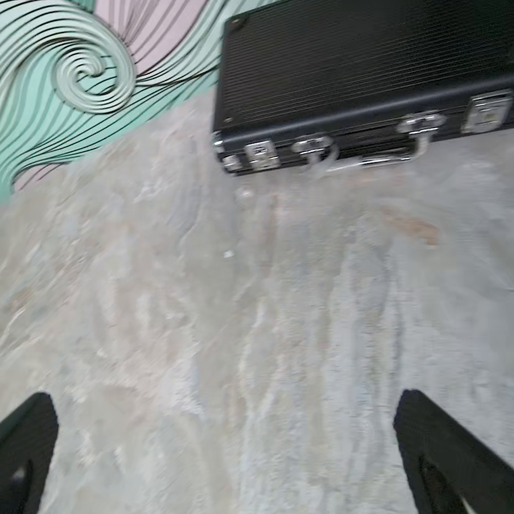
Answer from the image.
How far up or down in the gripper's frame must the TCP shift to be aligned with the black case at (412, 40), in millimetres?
up 78 millimetres
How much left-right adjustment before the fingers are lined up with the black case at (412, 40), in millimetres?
right 185 millimetres
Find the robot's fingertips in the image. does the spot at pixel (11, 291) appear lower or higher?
higher
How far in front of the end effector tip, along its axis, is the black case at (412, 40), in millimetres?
301 millimetres
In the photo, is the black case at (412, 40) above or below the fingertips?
above
